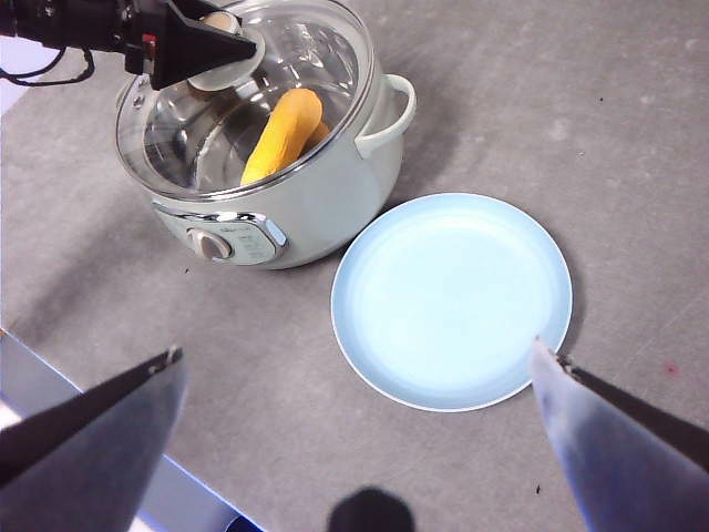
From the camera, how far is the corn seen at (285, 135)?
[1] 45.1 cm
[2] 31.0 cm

1

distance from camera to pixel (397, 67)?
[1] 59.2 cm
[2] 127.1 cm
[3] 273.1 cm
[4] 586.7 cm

1

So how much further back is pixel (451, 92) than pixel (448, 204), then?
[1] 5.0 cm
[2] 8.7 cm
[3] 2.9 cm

2

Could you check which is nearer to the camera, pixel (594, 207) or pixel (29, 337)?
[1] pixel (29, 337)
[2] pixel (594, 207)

2

